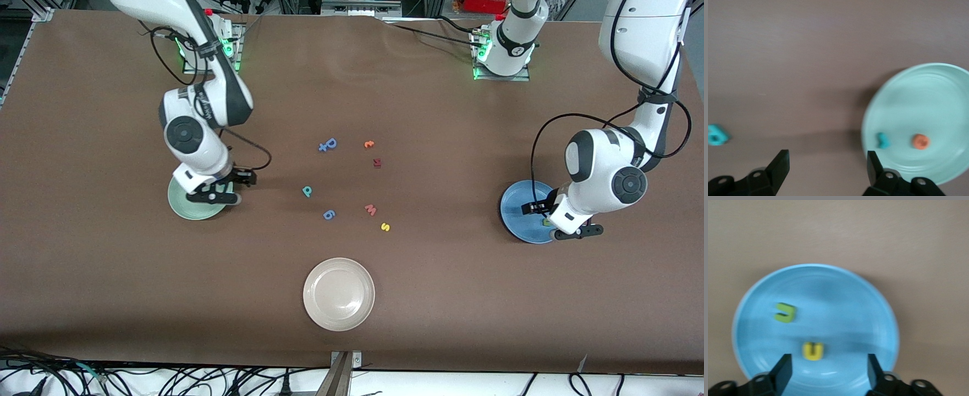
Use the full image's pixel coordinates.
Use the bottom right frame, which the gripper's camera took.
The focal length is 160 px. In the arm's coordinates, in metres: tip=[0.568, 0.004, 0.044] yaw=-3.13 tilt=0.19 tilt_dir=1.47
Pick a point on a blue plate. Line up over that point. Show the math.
Blue plate: pixel (842, 306)
Spot straight below the gripper: (832, 336)
Gap right in the picture ~ 0.013 m
Gap up in the picture ~ 0.041 m
Picture right, in the arm's axes = (cos(yaw), sin(yaw)) = (cos(-3.13), sin(-3.13)) = (-1.000, -0.012)
Picture up, in the arm's axes = (-sin(yaw), cos(yaw)) = (0.012, -1.000)
Move = gap right * picture right + gap up * picture up = 0.013 * (-1.000, -0.012) + 0.041 * (0.012, -1.000) = (-0.013, -0.041) m
Target = tip + move = (0.568, 0.004) + (-0.013, -0.041) = (0.555, -0.037) m
Distance to move = sqrt((-0.013)**2 + (-0.041)**2) = 0.043 m
Lined up before the move (within 0.02 m)? 0.043 >= 0.02, so no
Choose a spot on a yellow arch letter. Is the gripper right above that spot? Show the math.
Yellow arch letter: pixel (813, 351)
Spot straight below the gripper: (832, 336)
Gap right in the picture ~ -0.027 m
Gap up in the picture ~ -0.022 m
Picture right, in the arm's axes = (cos(yaw), sin(yaw)) = (cos(-3.13), sin(-3.13)) = (-1.000, -0.012)
Picture up, in the arm's axes = (-sin(yaw), cos(yaw)) = (0.012, -1.000)
Move = gap right * picture right + gap up * picture up = -0.027 * (-1.000, -0.012) + (-0.022) * (0.012, -1.000) = (0.027, 0.022) m
Target = tip + move = (0.568, 0.004) + (0.027, 0.022) = (0.595, 0.026) m
Distance to move = sqrt(0.027**2 + 0.022**2) = 0.035 m
Lined up (within 0.02 m)? 0.035 >= 0.02, so no
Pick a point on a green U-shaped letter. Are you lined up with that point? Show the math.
Green U-shaped letter: pixel (792, 313)
Spot straight below the gripper: (832, 336)
Gap right in the picture ~ -0.051 m
Gap up in the picture ~ 0.034 m
Picture right, in the arm's axes = (cos(yaw), sin(yaw)) = (cos(-3.13), sin(-3.13)) = (-1.000, -0.012)
Picture up, in the arm's axes = (-sin(yaw), cos(yaw)) = (0.012, -1.000)
Move = gap right * picture right + gap up * picture up = -0.051 * (-1.000, -0.012) + 0.034 * (0.012, -1.000) = (0.051, -0.033) m
Target = tip + move = (0.568, 0.004) + (0.051, -0.033) = (0.619, -0.029) m
Distance to move = sqrt(0.051**2 + (-0.033)**2) = 0.061 m
Lined up (within 0.02 m)? 0.061 >= 0.02, so no
